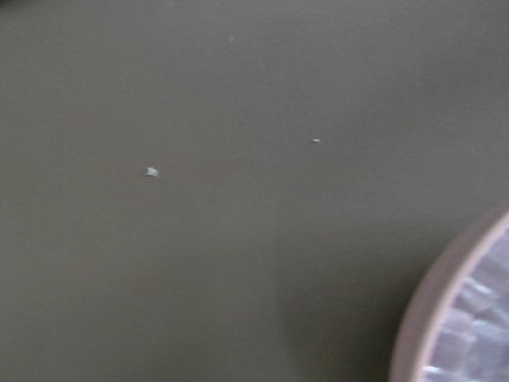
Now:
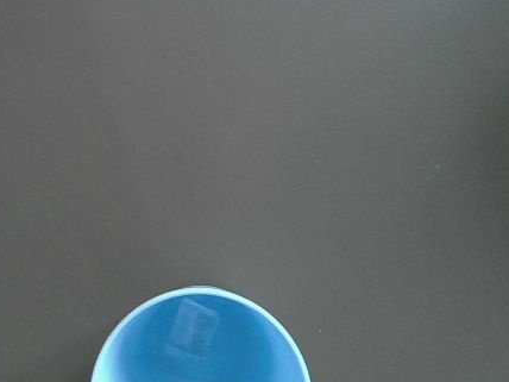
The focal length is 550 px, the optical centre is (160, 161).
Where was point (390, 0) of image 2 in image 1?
[61, 252]
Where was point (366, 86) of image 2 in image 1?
[15, 329]
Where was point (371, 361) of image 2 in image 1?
out of view
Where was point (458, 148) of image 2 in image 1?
out of view
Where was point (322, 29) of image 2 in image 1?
out of view
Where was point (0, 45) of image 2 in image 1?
out of view
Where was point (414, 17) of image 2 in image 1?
[77, 275]
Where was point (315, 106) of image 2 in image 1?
out of view
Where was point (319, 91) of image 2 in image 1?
out of view
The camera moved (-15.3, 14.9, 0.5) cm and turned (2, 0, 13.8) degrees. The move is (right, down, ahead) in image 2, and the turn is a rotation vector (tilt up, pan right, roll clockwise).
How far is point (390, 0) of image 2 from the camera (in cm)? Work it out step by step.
Same point in image 1: (61, 252)
Lens distortion: small
Without the rotation = (61, 252) rotated by (-2, 0, -13.8) degrees = (87, 293)
Disparity in x = 87 − 390 = -303 px
Pixels from centre = 87 − 160 = -73 px
Depth = (focal length × move right − pixels from centre × move ahead) / disparity = (550 × (-15.3) − (-73) × 0.5) / (-303) = (-8415 − (-36.5)) / (-303) = -8378.5 / (-303) = 27.7 cm
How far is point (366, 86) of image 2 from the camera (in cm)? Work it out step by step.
Same point in image 1: (15, 329)
Lens distortion: small
Without the rotation = (15, 329) rotated by (-2, 0, -13.8) degrees = (60, 380)
Disparity in x = 60 − 366 = -306 px
Pixels from centre = 60 − 160 = -100 px
Depth = (focal length × move right − pixels from centre × move ahead) / disparity = (550 × (-15.3) − (-100) × 0.5) / (-306) = (-8415 − (-50)) / (-306) = -8365 / (-306) = 27.3 cm
